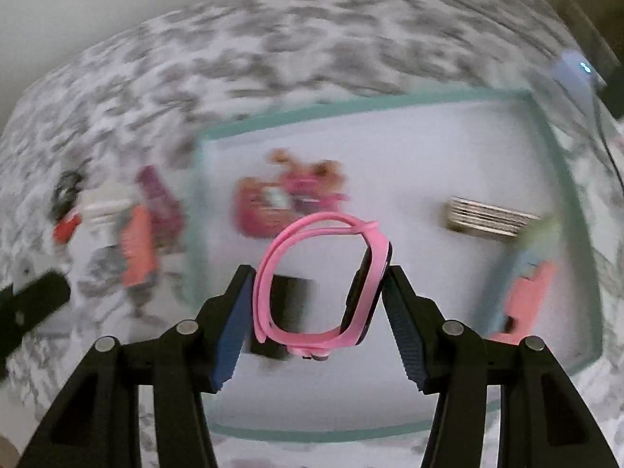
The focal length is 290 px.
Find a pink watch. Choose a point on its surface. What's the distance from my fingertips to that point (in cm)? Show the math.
Where the fingertips would meet: at (319, 275), depth ≈ 12.9 cm
Pink watch: at (362, 298), depth ≈ 10.4 cm
Ahead = object depth − fingertip depth = 10.4 − 12.9 = -2.5 cm
Right of the fingertips ≈ 1.6 cm
Down from the fingertips ≈ 0.2 cm
Straight-line distance = √(ahead² + right² + down²) = √((-2.5)² + 1.6² + 0.2²) = 3.0 cm
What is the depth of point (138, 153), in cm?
27.1
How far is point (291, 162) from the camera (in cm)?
20.1
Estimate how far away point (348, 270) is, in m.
0.194
